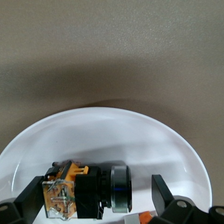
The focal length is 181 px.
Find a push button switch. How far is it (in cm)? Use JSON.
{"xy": [86, 196], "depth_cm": 13.3}
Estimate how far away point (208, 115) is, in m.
0.150
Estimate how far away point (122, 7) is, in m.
0.126
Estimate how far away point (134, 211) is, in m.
0.171
